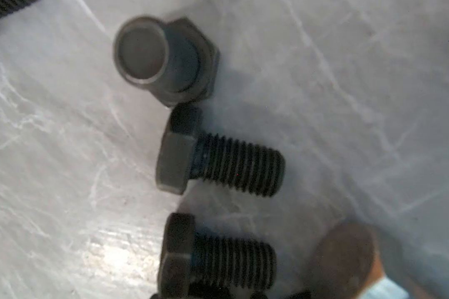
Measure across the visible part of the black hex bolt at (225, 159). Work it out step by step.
Actual size ~ 3.4 cm
Edge pixels: (161, 143), (284, 174)
Size in the image = sqrt((284 - 161)**2 + (174 - 143)**2) = 127 px
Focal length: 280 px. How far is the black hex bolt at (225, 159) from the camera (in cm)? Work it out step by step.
Depth = focal length * actual size / size in the image = 280 * 3.4 / 127 = 7.5 cm
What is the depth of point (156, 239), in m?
0.10
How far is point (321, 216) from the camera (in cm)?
8.8
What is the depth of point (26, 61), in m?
0.10
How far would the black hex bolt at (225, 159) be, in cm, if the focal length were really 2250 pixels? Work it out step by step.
Depth = focal length * actual size / size in the image = 2250 * 3.4 / 127 = 60.2 cm
